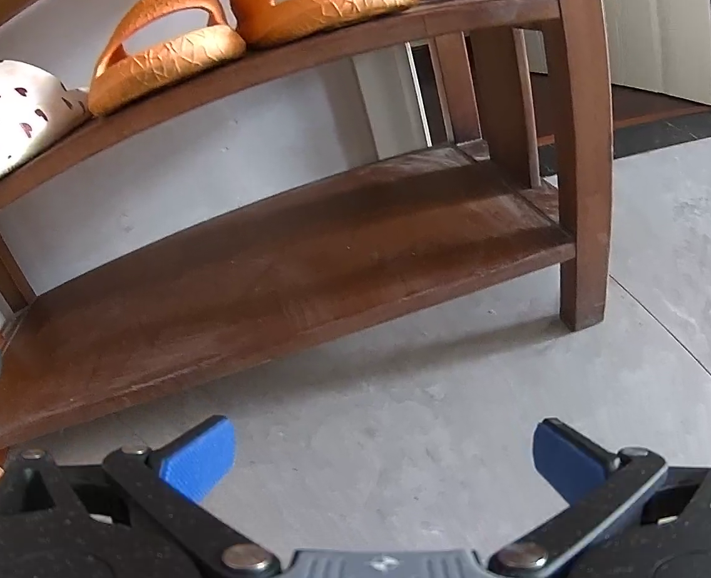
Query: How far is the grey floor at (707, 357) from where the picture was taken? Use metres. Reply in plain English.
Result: The camera is separated from the grey floor at (707, 357) by 0.328 metres.
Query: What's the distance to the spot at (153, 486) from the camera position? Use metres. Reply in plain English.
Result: In this image, the depth of the spot at (153, 486) is roughly 0.074 metres.
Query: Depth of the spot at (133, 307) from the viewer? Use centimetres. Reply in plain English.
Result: The camera sees the spot at (133, 307) at a depth of 44.3 centimetres.
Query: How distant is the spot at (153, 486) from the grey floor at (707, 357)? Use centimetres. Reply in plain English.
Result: The direct distance between the grey floor at (707, 357) and the spot at (153, 486) works out to 43.3 centimetres.
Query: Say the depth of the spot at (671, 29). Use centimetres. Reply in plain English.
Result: Measured from the camera, the spot at (671, 29) is 69.2 centimetres away.
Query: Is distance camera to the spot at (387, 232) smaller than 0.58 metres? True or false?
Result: true
